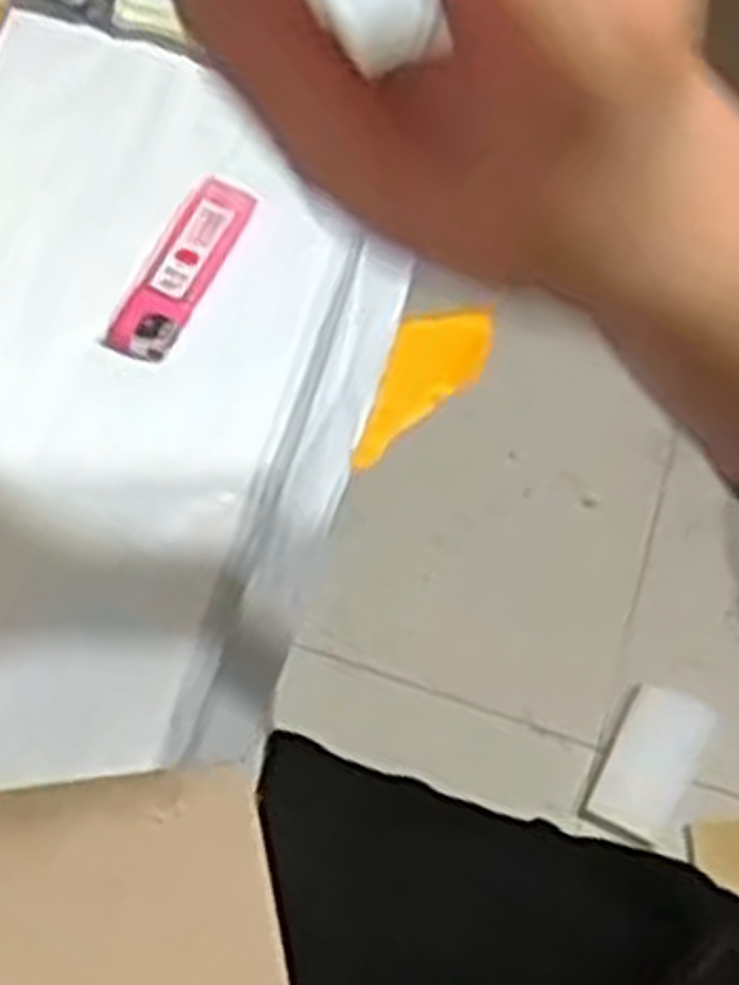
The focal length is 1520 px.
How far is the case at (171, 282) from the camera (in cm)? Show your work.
Endpoints: (233, 186), (127, 357)
Actual size ≈ 6.9 cm
Apparent size = √((233 - 127)² + (357 - 186)²) = 201 px
Distance = focal length × actual size / apparent size = 1520 × 6.9 / 201 = 52.2 cm
